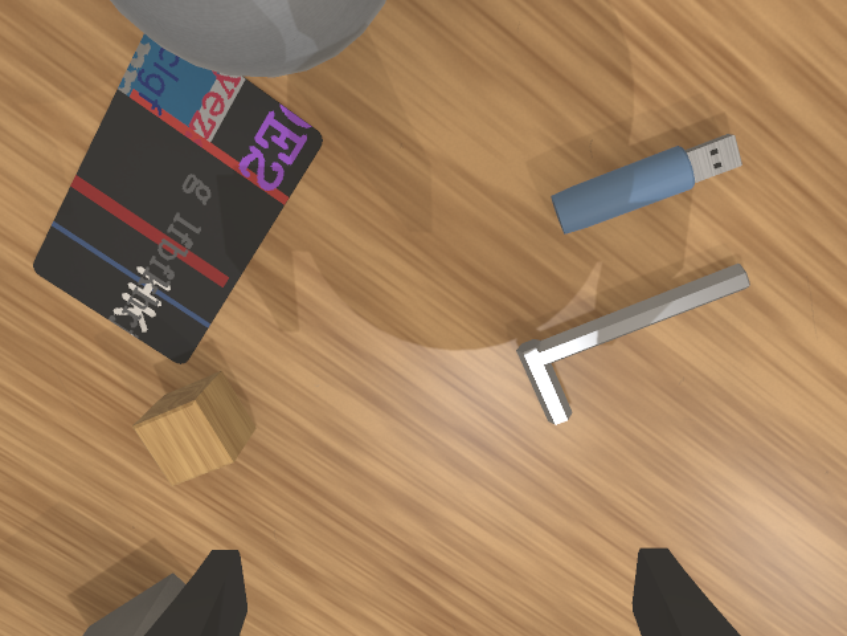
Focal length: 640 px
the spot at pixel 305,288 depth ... 190 millimeters
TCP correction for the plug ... right by 52 millimeters, up by 74 millimeters
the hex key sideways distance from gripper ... right by 50 millimeters
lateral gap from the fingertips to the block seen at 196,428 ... left by 69 millimeters
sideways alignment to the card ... left by 76 millimeters
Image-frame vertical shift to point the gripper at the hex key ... up
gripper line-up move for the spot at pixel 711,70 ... right by 69 millimeters, up by 100 millimeters
